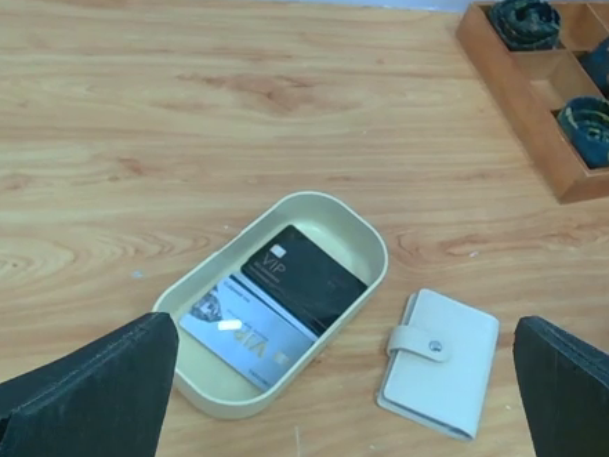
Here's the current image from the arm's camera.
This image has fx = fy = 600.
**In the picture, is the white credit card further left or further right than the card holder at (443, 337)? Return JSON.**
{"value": "left"}

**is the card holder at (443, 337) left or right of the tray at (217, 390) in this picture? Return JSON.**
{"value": "right"}

